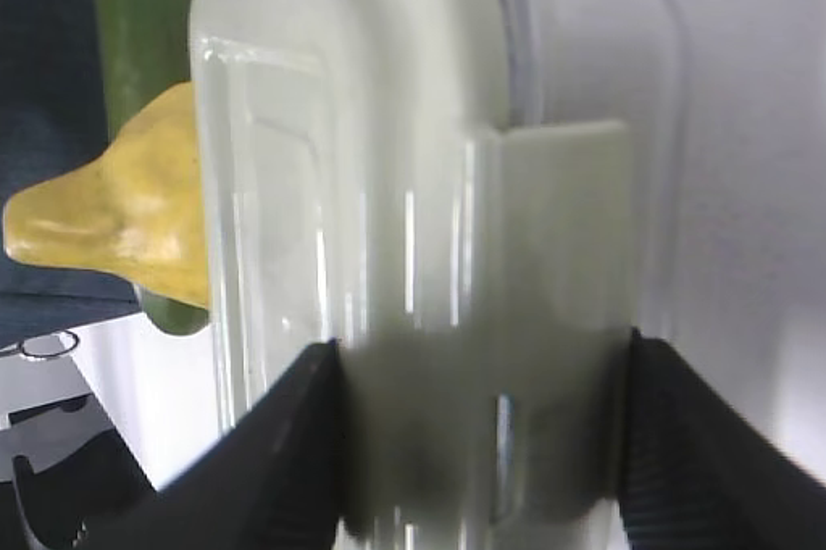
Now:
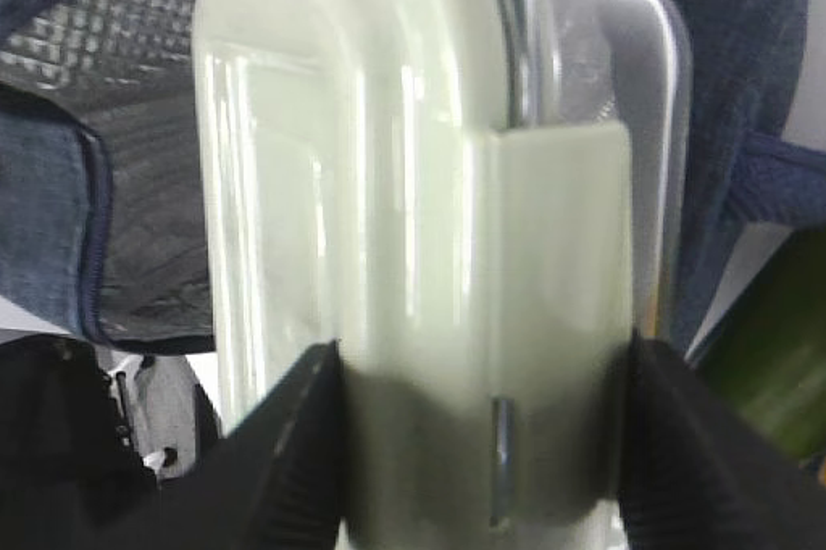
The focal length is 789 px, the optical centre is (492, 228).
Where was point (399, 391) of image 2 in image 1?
moved
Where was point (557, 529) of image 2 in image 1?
moved
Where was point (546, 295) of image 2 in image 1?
moved
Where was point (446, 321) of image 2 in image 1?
moved
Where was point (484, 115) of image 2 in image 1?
moved
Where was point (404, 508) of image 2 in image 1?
moved
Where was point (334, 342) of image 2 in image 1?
moved
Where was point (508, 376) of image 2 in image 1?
moved
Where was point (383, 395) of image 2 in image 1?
moved
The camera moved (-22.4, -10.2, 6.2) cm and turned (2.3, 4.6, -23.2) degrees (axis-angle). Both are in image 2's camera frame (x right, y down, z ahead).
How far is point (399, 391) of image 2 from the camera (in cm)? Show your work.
Match in image 1: it moved, so can't triangulate
Estimated depth ≈ 9.9 cm
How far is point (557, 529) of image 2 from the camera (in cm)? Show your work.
Match in image 1: it moved, so can't triangulate
Estimated depth ≈ 10.3 cm
